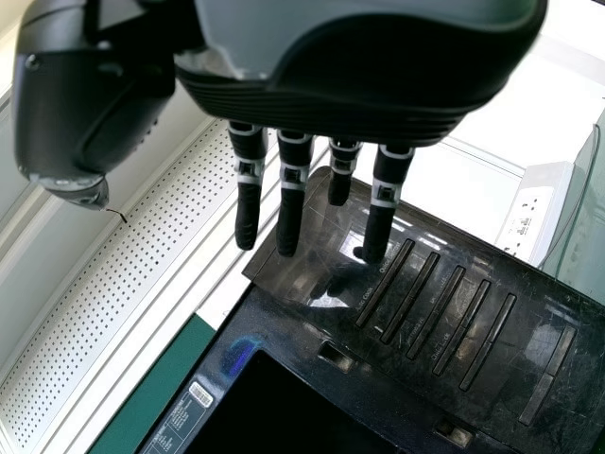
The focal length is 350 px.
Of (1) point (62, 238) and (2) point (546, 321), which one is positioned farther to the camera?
(1) point (62, 238)

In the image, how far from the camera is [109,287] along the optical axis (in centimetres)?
73.7

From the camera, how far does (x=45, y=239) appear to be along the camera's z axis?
2.111 ft

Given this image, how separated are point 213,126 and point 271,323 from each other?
0.80 meters

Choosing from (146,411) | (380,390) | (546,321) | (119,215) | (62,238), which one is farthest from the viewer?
(119,215)

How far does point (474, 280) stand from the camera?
0.610 ft

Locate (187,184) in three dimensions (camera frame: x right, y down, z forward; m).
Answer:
(-0.326, -0.050, 0.846)

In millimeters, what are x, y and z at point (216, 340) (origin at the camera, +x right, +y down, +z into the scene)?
(-70, 97, 230)

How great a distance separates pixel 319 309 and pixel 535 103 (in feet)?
2.50

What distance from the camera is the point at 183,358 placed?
63.0 centimetres

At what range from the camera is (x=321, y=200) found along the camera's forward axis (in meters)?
0.24

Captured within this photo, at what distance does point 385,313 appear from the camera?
0.633 ft

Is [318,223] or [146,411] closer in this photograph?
[318,223]

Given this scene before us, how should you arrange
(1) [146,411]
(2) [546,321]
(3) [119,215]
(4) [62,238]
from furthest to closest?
(3) [119,215], (4) [62,238], (1) [146,411], (2) [546,321]

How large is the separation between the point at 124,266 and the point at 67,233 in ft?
0.54

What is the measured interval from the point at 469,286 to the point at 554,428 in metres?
0.10

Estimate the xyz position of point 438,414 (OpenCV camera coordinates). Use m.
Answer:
(0.077, 0.132, 0.184)

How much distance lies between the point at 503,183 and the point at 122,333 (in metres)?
0.89

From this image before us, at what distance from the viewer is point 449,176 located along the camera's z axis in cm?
69.0

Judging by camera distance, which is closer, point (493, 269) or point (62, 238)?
point (493, 269)

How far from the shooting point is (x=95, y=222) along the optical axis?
0.77 m

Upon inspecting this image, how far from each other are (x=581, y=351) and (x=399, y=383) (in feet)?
0.35

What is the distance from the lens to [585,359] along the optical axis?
0.14 meters
